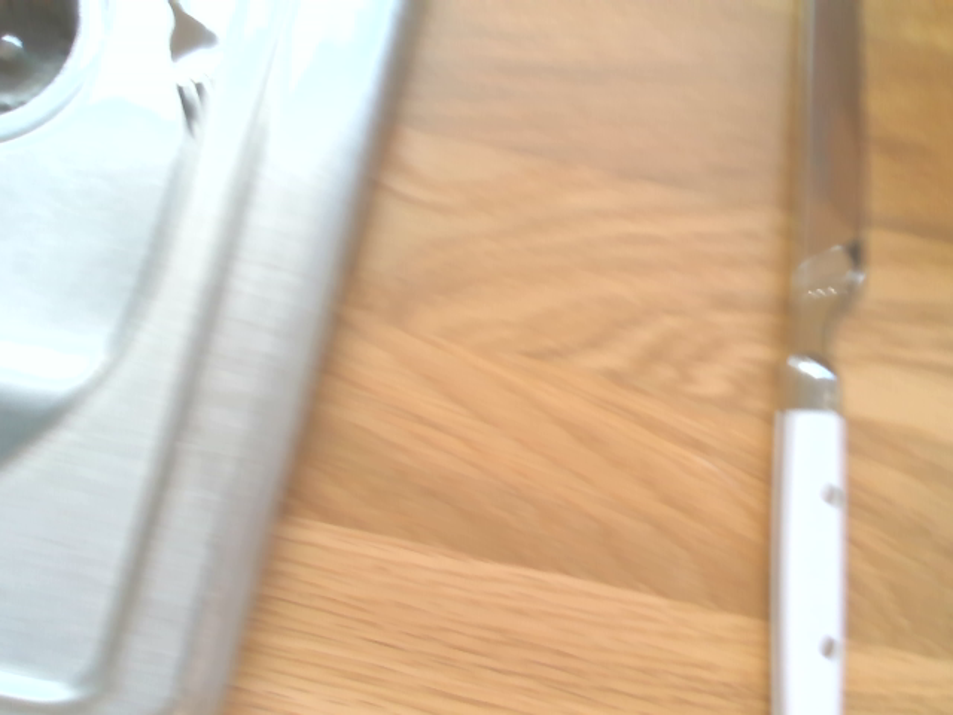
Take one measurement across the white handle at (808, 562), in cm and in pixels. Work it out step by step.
Real size: about 1.6 cm
Edge pixels: (773, 562), (845, 562)
Size in the image = 845 - 773 = 72 px
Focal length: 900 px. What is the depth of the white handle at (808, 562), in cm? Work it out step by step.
Distance = focal length * real size / size in the image = 900 * 1.6 / 72 = 20.0 cm
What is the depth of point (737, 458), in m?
0.216
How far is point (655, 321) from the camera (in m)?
0.218
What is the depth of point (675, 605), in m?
0.213
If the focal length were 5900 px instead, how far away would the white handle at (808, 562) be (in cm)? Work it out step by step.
Distance = focal length * real size / size in the image = 5900 * 1.6 / 72 = 131.1 cm
